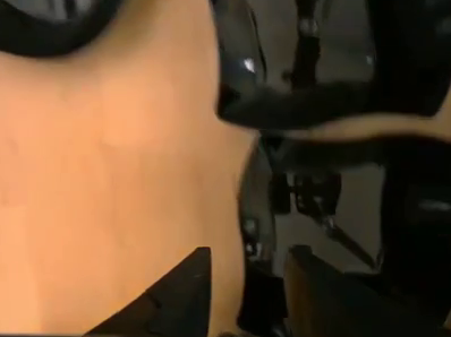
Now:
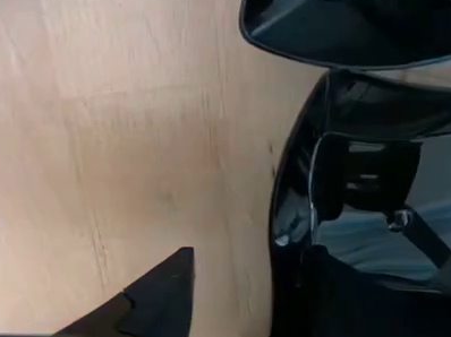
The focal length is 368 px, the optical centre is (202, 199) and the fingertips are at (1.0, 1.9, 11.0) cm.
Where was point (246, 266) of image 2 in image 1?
[219, 248]
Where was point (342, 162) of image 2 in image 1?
[285, 188]
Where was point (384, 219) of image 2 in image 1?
[315, 223]
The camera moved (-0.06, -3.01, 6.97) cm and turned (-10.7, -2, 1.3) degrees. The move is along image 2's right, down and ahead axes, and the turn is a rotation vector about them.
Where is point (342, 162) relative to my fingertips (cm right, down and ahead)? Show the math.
Match in image 1: (285, 188)
Lens distortion: small
With the camera's turn undone = (285, 188) rotated by (10.7, 2, -1.3) degrees = (300, 115)
Disparity in y = 115 − 162 = -47 px
Pixels from centre = 115 − 199 = -84 px
Depth = (focal length × move down − pixels from centre × move ahead) ÷ disparity = (368 × (-3.01) − (-84) × 6.97) ÷ (-47) = (-1107.68 − (-585.48)) ÷ (-47) = -522.2 ÷ (-47) = 11.1 cm
Right of the camera = (x − centre x) × depth ÷ focal length = (342 − 202) × 11.1 ÷ 368 = 4.2 cm
Down from the camera = (y − centre y) × depth ÷ focal length = (162 − 199) × 11.1 ÷ 368 = -1.1 cm
Offset = (right, down, depth) − fingertips = (4.2, -1.1, 11.1) − (1.0, 1.9, 11.0) = (3.2, -3.0, 0.1) cm
If I closed now, would that point be between the fingertips? no
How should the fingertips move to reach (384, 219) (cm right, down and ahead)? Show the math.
Match in image 1: (315, 223)
Lens distortion: small
With the camera's turn undone = (315, 223) rotated by (10.7, 2, -1.3) degrees = (330, 151)
Disparity in y = 151 − 219 = -68 px
Pixels from centre = 151 − 199 = -48 px
Depth = (focal length × move down − pixels from centre × move ahead) ÷ disparity = (368 × (-3.01) − (-48) × 6.97) ÷ (-68) = (-1107.68 − (-334.56)) ÷ (-68) = -773.12 ÷ (-68) = 11.4 cm
Right of the camera = (x − centre x) × depth ÷ focal length = (384 − 202) × 11.4 ÷ 368 = 5.6 cm
Down from the camera = (y − centre y) × depth ÷ focal length = (219 − 199) × 11.4 ÷ 368 = 0.6 cm
Offset = (right, down, depth) − fingertips = (5.6, 0.6, 11.4) − (1.0, 1.9, 11.0) = (4.6, -1.3, 0.4) cm
If I closed now, would that point be between the fingertips? maybe
